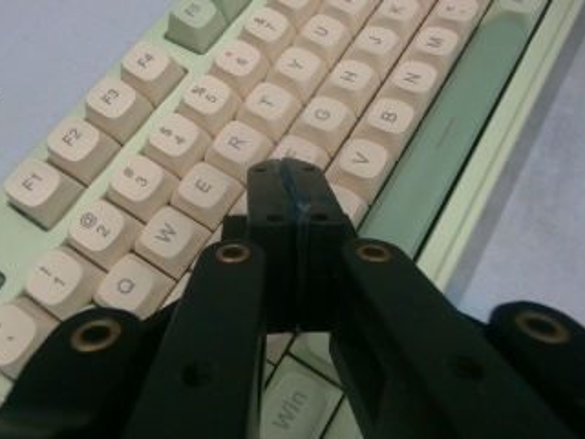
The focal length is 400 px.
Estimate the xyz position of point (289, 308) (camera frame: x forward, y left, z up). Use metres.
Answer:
(0.088, 0.001, -0.020)

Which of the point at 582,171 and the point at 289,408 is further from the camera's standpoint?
the point at 582,171

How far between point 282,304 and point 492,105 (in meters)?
0.107

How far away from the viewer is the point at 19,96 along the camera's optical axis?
0.185 meters

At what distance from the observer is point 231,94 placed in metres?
0.135

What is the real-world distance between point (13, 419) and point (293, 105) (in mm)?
116

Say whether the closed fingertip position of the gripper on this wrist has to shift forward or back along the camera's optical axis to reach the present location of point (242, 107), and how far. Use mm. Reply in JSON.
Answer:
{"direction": "forward", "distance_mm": 27}

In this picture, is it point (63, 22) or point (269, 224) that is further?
point (63, 22)

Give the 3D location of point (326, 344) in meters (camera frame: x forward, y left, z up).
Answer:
(0.103, -0.008, -0.032)

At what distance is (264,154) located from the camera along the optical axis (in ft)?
0.429

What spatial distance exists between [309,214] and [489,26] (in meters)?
0.117

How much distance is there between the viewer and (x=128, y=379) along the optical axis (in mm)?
54

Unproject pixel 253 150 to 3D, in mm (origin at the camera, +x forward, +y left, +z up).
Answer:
(128, 13, 22)

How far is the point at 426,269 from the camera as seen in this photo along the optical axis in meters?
0.119

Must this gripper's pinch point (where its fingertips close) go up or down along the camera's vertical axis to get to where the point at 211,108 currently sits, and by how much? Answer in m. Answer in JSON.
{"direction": "up", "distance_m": 0.033}

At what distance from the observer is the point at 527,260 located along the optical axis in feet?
0.462

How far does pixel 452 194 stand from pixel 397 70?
0.048 metres

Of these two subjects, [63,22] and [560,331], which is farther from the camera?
[63,22]

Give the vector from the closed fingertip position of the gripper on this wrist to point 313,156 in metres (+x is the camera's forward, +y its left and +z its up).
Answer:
(0.019, -0.011, 0.015)

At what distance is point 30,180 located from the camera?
4.64 inches

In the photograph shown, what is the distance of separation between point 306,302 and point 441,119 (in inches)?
3.23

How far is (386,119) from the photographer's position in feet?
0.432

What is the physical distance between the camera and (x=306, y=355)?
0.346 feet

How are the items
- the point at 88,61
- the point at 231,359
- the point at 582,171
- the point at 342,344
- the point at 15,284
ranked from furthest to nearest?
the point at 88,61 → the point at 582,171 → the point at 15,284 → the point at 342,344 → the point at 231,359

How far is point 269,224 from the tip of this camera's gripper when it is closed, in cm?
2.6

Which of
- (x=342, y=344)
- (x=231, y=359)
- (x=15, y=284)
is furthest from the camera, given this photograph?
(x=15, y=284)
